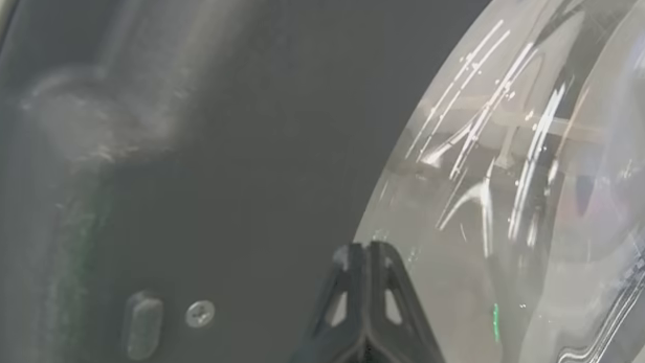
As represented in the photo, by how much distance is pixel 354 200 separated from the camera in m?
0.134

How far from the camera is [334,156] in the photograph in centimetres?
12.5

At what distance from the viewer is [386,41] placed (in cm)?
12.4

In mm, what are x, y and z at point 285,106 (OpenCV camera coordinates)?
(-8, -16, 115)

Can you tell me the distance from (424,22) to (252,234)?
6.7 cm

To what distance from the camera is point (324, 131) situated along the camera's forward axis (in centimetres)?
12.2

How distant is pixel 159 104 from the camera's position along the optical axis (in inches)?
4.15

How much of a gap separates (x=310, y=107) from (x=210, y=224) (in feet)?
0.112

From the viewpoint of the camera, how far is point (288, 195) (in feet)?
0.400

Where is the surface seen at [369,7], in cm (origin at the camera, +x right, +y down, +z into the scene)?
(1.1, -3.9, 11.9)

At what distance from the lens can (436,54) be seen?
0.440 ft

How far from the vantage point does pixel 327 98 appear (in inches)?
4.72

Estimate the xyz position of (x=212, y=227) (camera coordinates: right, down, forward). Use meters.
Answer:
(-0.024, 0.010, 0.114)

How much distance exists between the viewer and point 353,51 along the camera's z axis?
0.120m
